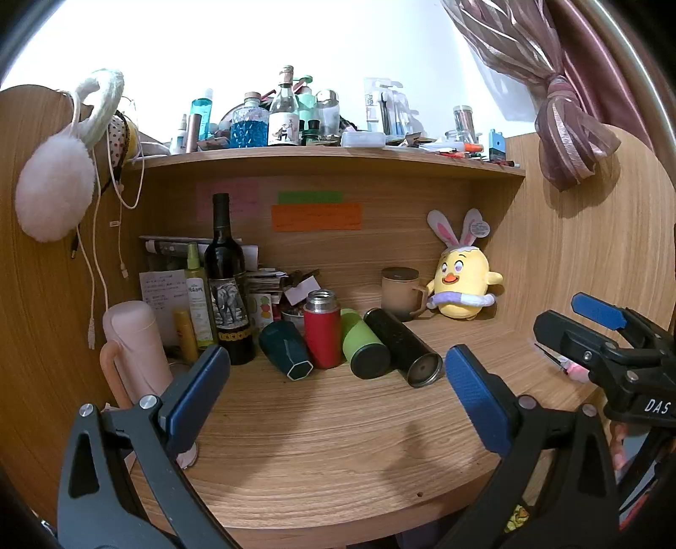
- Depth check: which is nearer the camera, the dark teal hexagonal cup at (286, 349) or the yellow plush chick at (462, 287)?
= dark teal hexagonal cup
- Which of these is closer to the viewer: the spot at (213, 361) or the black tumbler at (402, 346)?
= spot at (213, 361)
- Which one is closer to the lens, the wooden desk at (317, 455) or the cluttered shelf at (330, 158), in this image?
= wooden desk
- The wine bottle at (227, 287) — depth, in mm?
= 389
- How far back from the lens is the red flask at (323, 327), in mm?
= 405
- Measure the straight-line distance from the wine bottle at (227, 287) to the dark teal hexagonal cup at (286, 349). Measure in mm.
= 137
